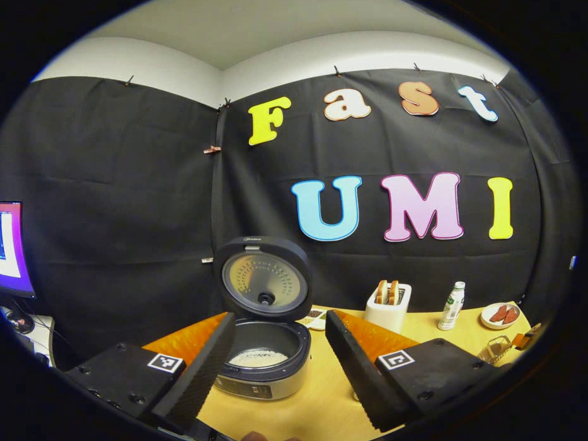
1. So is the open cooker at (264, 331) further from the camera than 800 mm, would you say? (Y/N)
N.
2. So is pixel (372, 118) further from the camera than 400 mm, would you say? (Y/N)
Y.
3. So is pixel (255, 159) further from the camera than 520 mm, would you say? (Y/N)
Y.
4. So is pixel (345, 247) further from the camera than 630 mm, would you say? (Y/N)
Y.
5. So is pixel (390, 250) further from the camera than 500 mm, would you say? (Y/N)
Y.
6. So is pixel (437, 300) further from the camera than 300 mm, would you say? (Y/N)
Y.
